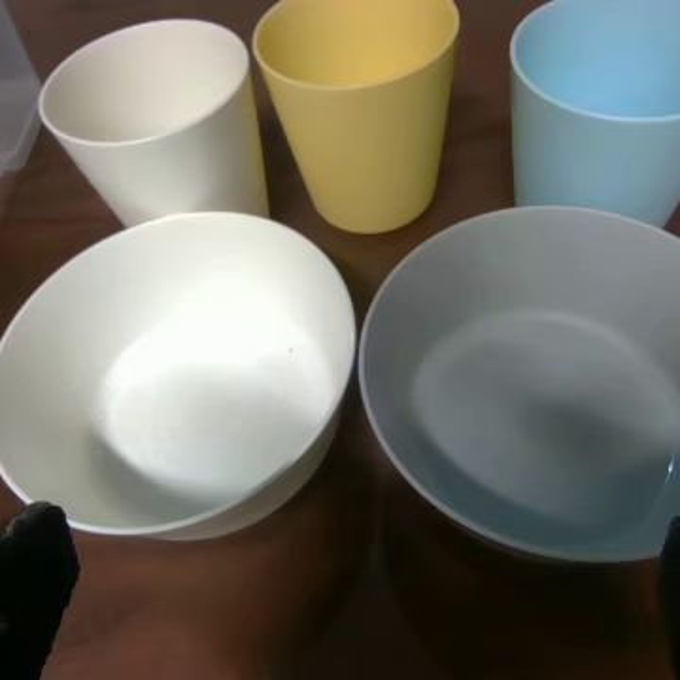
If someone wants the gripper to back off from the white cup seen at 146,97, which way, right or left, should they move it in the camera's view?
Answer: right
In a mirror-image copy of the picture, is the blue cup seen at 637,68 farther right than the white cup seen at 146,97?
Answer: no
From the camera's view, which side of the blue cup seen at 637,68, left or right, is farther from the gripper?
Answer: right
